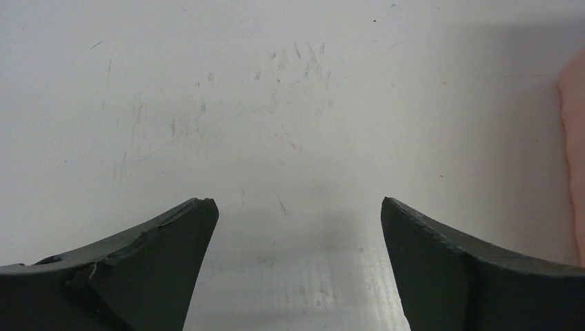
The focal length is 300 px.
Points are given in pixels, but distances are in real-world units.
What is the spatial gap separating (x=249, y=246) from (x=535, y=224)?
0.199 metres

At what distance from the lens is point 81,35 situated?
257mm

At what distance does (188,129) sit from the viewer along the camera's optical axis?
231 millimetres

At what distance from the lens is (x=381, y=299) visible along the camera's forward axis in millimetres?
193

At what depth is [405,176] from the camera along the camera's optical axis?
21.8 centimetres

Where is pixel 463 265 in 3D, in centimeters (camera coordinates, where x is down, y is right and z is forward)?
(2.4, 4.1, 7.2)

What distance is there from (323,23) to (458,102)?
12.9 cm

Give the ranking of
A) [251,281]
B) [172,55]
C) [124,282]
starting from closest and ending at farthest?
1. [124,282]
2. [251,281]
3. [172,55]

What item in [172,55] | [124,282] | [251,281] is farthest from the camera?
[172,55]

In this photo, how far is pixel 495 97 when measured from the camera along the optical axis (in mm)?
235

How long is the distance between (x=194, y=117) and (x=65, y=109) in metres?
0.106

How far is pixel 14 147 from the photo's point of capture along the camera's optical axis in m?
0.226

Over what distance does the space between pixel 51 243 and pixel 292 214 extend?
169mm

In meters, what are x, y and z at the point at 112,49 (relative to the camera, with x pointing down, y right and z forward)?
(-0.101, -0.158, 0.253)

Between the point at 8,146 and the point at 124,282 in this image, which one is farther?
the point at 8,146

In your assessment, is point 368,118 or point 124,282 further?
point 368,118

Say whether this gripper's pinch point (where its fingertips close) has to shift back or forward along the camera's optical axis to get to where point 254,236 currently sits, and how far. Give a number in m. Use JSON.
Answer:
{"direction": "forward", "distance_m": 0.057}

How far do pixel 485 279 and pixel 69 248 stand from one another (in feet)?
0.802

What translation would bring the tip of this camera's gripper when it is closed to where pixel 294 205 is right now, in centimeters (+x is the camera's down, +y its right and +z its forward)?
(0.8, 0.0, 6.4)

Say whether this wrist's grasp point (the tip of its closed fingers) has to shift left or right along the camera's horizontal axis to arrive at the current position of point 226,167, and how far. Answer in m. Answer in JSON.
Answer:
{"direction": "left", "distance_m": 0.050}

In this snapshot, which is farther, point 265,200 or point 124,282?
point 265,200

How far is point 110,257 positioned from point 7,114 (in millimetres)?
248

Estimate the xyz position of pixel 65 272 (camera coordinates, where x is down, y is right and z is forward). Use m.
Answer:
(0.021, -0.048, 0.061)

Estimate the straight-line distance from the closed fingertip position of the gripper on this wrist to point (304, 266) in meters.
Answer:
0.070

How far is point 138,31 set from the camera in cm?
25.8

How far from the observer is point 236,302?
19.4 centimetres

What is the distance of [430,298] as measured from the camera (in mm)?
92
